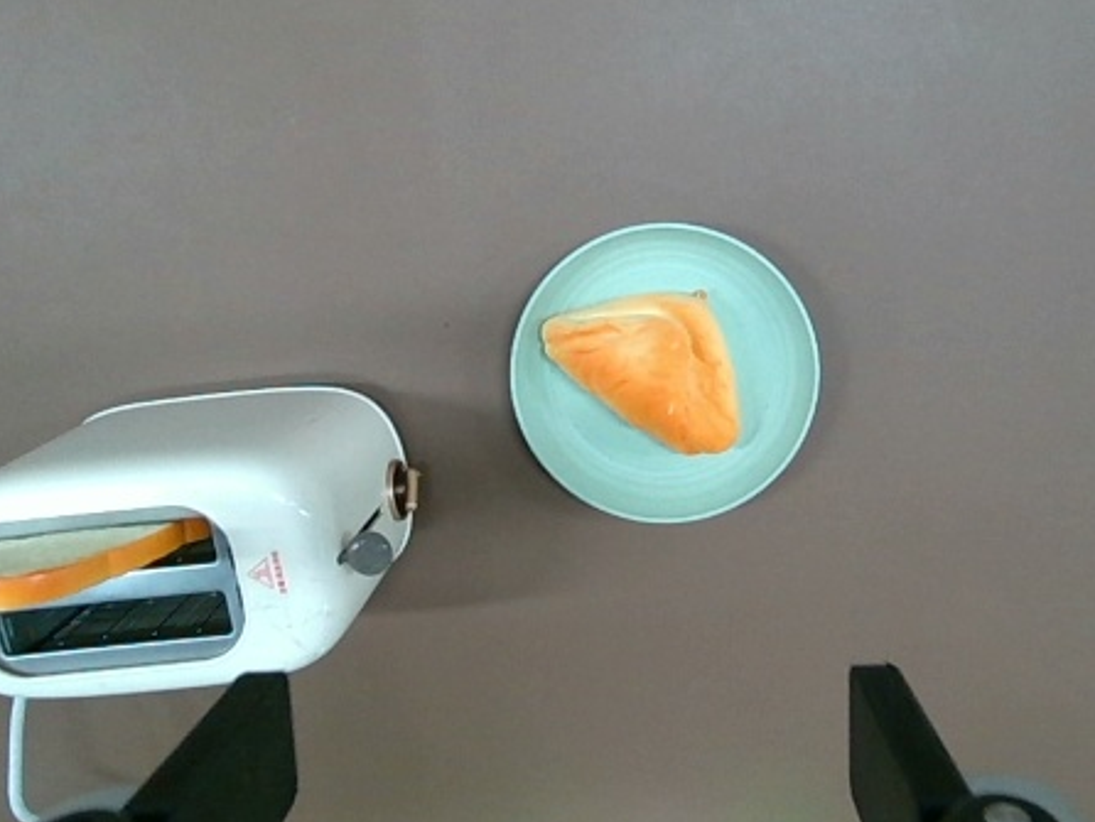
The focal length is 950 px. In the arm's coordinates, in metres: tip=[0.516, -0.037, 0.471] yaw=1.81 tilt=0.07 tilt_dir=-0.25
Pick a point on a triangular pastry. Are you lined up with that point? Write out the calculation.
Triangular pastry: pixel (654, 374)
Spot straight below the gripper: (652, 279)
Offset right in the picture ≈ 0.002 m
Offset up in the picture ≈ -0.054 m
Picture right, in the arm's axes = (cos(yaw), sin(yaw)) = (cos(1.81), sin(1.81)) = (-0.237, 0.972)
Picture up, in the arm's axes = (-sin(yaw), cos(yaw)) = (-0.972, -0.237)
Move = offset right × picture right + offset up × picture up = 0.002 × (-0.237, 0.972) + (-0.054) × (-0.972, -0.237) = (0.052, 0.015) m
Goal = tip + move = (0.516, -0.037) + (0.052, 0.015) = (0.568, -0.022) m
Length of the move = √(0.052² + 0.015²) = 0.054 m
Lined up (within 0.02 m)? 0.054 ≥ 0.02, so no
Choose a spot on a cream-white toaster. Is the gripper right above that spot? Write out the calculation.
Cream-white toaster: pixel (160, 484)
Spot straight below the gripper: (652, 279)
Offset right in the picture ≈ -0.252 m
Offset up in the picture ≈ -0.083 m
Picture right, in the arm's axes = (cos(yaw), sin(yaw)) = (cos(1.81), sin(1.81)) = (-0.237, 0.972)
Picture up, in the arm's axes = (-sin(yaw), cos(yaw)) = (-0.972, -0.237)
Move = offset right × picture right + offset up × picture up = -0.252 × (-0.237, 0.972) + (-0.083) × (-0.972, -0.237) = (0.140, -0.225) m
Goal = tip + move = (0.516, -0.037) + (0.140, -0.225) = (0.656, -0.262) m
Length of the move = √(0.140² + (-0.225)²) = 0.265 m
Lined up (within 0.02 m)? 0.265 ≥ 0.02, so no
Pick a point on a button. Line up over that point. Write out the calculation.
Button: pixel (364, 550)
Spot straight below the gripper: (652, 279)
Offset right in the picture ≈ -0.152 m
Offset up in the picture ≈ -0.126 m
Picture right, in the arm's axes = (cos(yaw), sin(yaw)) = (cos(1.81), sin(1.81)) = (-0.237, 0.972)
Picture up, in the arm's axes = (-sin(yaw), cos(yaw)) = (-0.972, -0.237)
Move = offset right × picture right + offset up × picture up = -0.152 × (-0.237, 0.972) + (-0.126) × (-0.972, -0.237) = (0.158, -0.118) m
Goal = tip + move = (0.516, -0.037) + (0.158, -0.118) = (0.674, -0.155) m
Length of the move = √(0.158² + (-0.118)²) = 0.197 m
Already lined up (within 0.02 m)? 0.197 ≥ 0.02, so no
